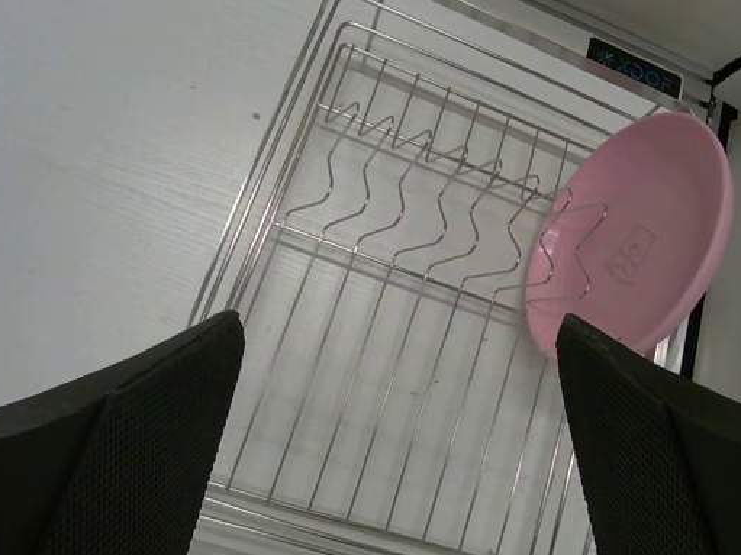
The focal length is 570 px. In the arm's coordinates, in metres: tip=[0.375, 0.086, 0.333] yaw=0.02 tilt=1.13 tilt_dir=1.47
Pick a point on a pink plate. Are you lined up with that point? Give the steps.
Pink plate: at (630, 248)
Where the gripper would land if it went straight down: (321, 371)
Offset right in the image ≈ 0.206 m
Offset up in the image ≈ 0.084 m
Image right, in the arm's axes = (cos(yaw), sin(yaw)) = (cos(0.02), sin(0.02)) = (1.000, 0.020)
Image up, in the arm's axes = (-sin(yaw), cos(yaw)) = (-0.020, 1.000)
Move = offset right · image right + offset up · image up = 0.206 · (1.000, 0.020) + 0.084 · (-0.020, 1.000) = (0.204, 0.088) m
Target = tip + move = (0.375, 0.086) + (0.204, 0.088) = (0.579, 0.174) m
Length of the move = √(0.204² + 0.088²) = 0.222 m
Lined up (within 0.02 m)? 0.222 ≥ 0.02, so no
